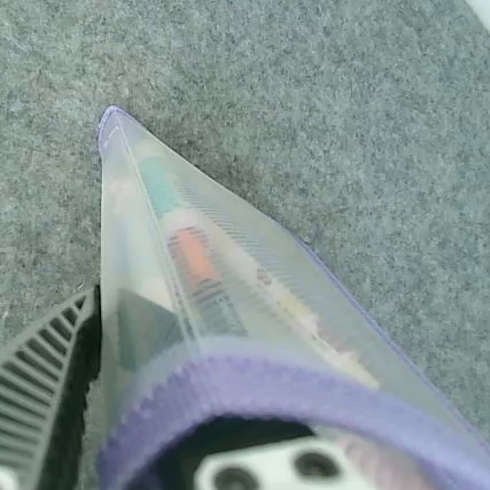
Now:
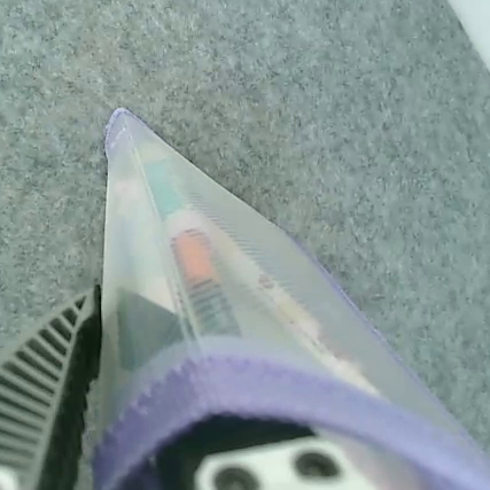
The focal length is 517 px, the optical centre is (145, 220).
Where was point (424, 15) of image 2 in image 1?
out of view
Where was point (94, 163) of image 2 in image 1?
[17, 113]
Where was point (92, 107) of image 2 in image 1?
[4, 53]
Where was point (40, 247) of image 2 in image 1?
out of view
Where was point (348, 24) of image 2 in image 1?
out of view
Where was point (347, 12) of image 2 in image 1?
out of view
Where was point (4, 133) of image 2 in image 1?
out of view
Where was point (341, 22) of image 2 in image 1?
out of view
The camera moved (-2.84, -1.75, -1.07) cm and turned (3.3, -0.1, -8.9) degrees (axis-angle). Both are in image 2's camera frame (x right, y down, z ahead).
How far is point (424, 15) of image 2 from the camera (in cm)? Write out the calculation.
Match in image 1: out of view, so can't triangulate
Depth ≈ 35.4 cm
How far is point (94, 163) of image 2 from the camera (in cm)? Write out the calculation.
Match in image 1: (17, 113)
Lens distortion: small
Without the rotation = (17, 113) rotated by (-3.3, 0.1, 8.9) degrees = (35, 125)
Parallax in x = 35 − 94 = -59 px
Pixels from centre = 35 − 145 = -110 px
Depth = (focal length × move right − pixels from centre × move ahead) / parallax = (517 × (-2.84) − (-110) × (-1.07)) / (-59) = (-1468.28 − 117.7) / (-59) = -1585.98 / (-59) = 26.9 cm
